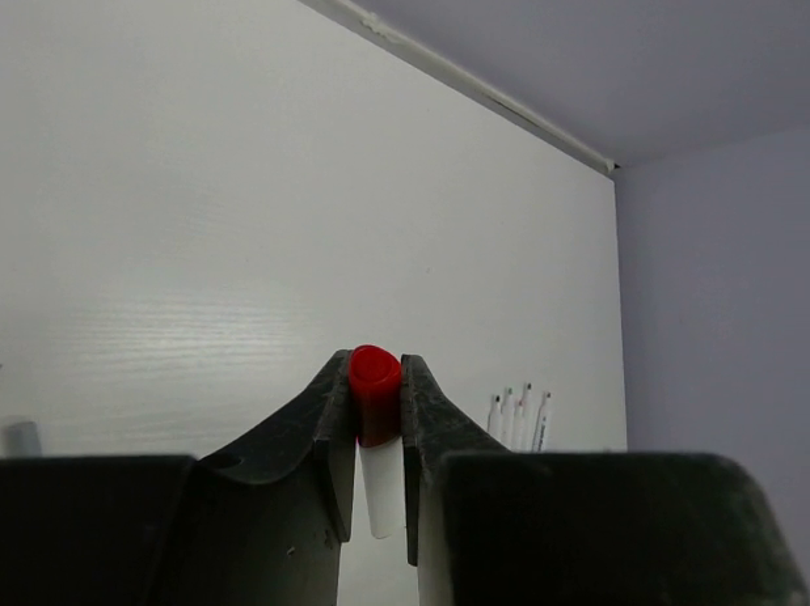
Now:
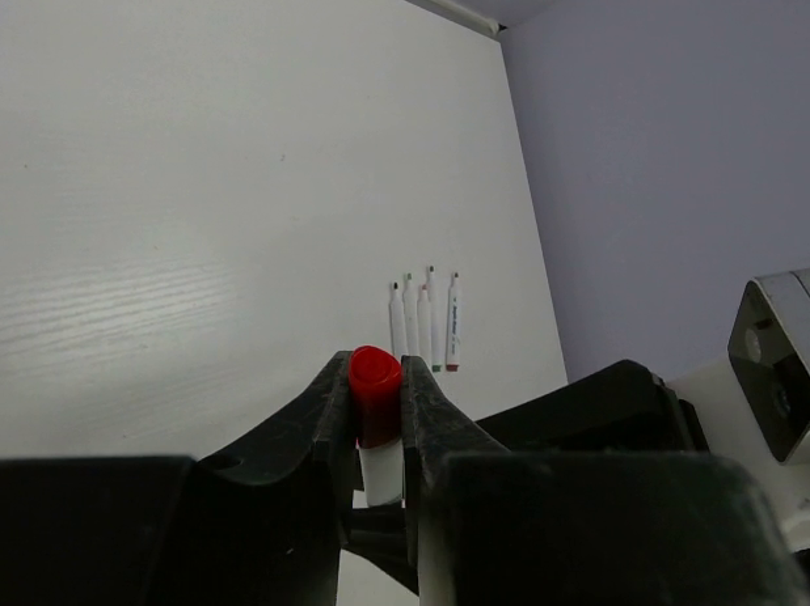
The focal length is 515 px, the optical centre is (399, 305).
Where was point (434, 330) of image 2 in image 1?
[523, 446]
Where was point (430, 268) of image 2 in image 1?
[528, 386]
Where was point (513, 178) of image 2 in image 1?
[608, 307]
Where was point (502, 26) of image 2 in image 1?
[617, 166]
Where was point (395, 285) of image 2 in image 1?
[497, 398]
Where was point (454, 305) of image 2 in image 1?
[542, 424]
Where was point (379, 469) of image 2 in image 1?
moved
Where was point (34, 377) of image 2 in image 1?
[214, 441]
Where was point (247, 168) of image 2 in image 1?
[399, 277]
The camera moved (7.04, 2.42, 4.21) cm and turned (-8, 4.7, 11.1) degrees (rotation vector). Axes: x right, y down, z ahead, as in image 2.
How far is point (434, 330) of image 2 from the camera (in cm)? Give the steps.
Same point in image 1: (523, 446)
Lens distortion: small
Without the rotation = (523, 446) rotated by (8, -4.7, -11.1) degrees = (494, 349)
Shift in x = 494 - 434 = 60 px
Pixels from centre = 494 - 399 = 95 px
Depth = (focal length * move right - pixels from centre * move ahead) / shift = (515 * 7.04 - 95 * 4.21) / 60 = (3625.6 - 399.95) / 60 = 3225.65 / 60 = 53.8 cm
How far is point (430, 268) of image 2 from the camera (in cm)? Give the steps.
Same point in image 1: (528, 386)
Lens distortion: small
Without the rotation = (528, 386) rotated by (8, -4.7, -11.1) degrees = (489, 292)
Shift in x = 489 - 430 = 59 px
Pixels from centre = 489 - 399 = 90 px
Depth = (focal length * move right - pixels from centre * move ahead) / shift = (515 * 7.04 - 90 * 4.21) / 59 = (3625.6 - 378.9) / 59 = 3246.7 / 59 = 55.0 cm
